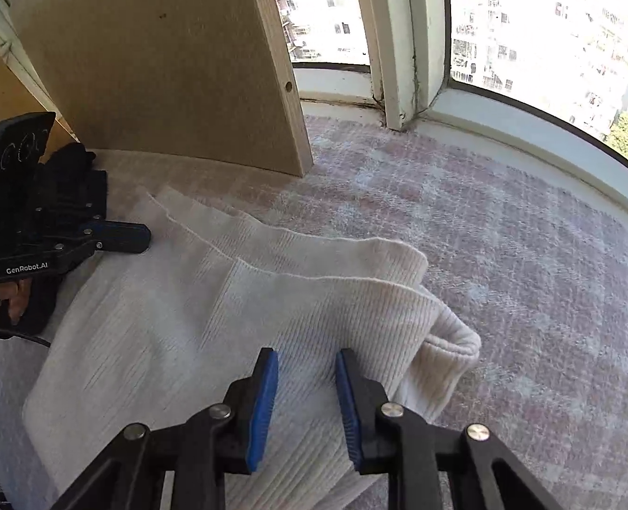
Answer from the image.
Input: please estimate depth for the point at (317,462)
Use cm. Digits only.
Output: 11.3
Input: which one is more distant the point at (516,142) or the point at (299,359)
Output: point at (516,142)
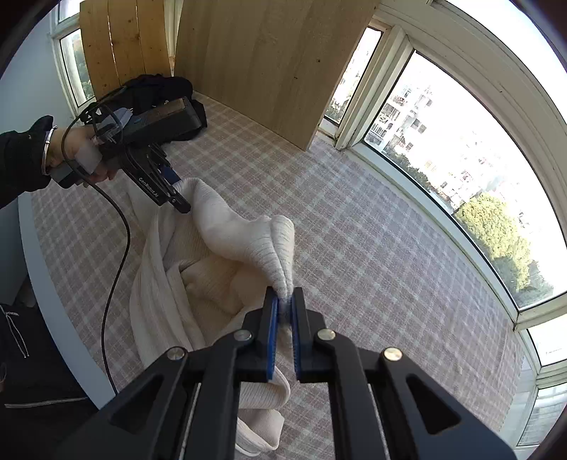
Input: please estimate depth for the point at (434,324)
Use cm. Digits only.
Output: 38.2
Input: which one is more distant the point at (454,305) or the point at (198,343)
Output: point at (454,305)
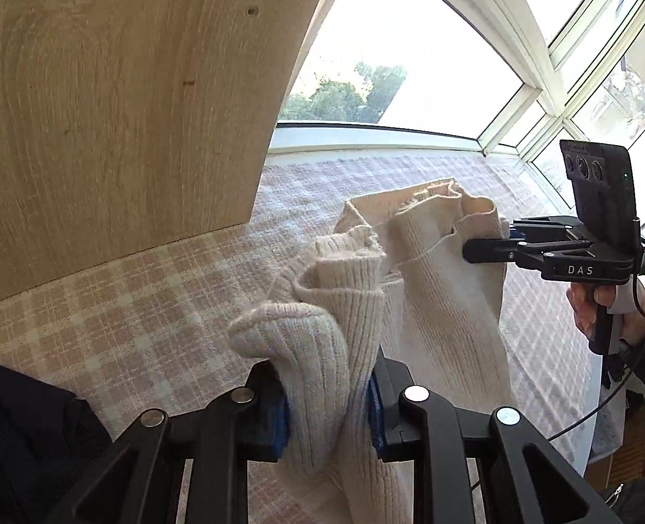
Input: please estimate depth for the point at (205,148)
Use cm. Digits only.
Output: 21.7
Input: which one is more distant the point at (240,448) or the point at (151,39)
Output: point at (151,39)
